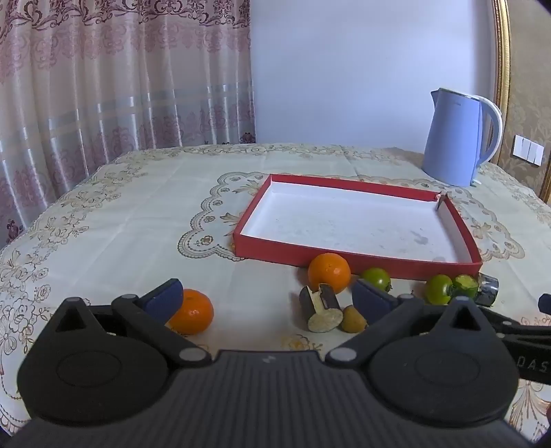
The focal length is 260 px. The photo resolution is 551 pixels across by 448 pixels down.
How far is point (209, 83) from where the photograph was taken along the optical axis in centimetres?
110.4

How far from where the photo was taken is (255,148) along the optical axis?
683mm

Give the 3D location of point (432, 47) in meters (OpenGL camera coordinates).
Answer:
(0.709, 0.737, -0.753)

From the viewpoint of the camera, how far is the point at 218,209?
407 mm

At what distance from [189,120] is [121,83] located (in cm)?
35.4

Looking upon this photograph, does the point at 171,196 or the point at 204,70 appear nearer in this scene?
the point at 171,196

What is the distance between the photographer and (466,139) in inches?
17.52

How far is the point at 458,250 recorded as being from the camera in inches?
11.45

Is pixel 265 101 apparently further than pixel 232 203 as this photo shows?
Yes

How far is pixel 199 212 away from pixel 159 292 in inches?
11.82

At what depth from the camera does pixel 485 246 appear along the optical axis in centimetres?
29.9

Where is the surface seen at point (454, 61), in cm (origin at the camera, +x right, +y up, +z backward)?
(80.0, 67.6, -72.8)

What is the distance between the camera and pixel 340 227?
35.3 centimetres

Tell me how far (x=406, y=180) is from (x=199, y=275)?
0.472 meters

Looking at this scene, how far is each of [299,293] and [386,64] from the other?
113.4cm

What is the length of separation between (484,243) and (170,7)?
1.206 m

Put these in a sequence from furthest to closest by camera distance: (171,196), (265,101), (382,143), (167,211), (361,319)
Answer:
(265,101) > (382,143) > (171,196) > (167,211) > (361,319)

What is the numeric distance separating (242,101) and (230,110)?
0.098m

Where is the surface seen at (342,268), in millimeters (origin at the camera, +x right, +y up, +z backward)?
(71, -49, -238)

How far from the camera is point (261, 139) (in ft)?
4.648

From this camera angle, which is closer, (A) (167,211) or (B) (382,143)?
(A) (167,211)

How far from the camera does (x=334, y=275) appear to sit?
0.234 meters

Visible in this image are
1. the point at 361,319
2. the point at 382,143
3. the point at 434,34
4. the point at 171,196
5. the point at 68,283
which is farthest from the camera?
the point at 382,143
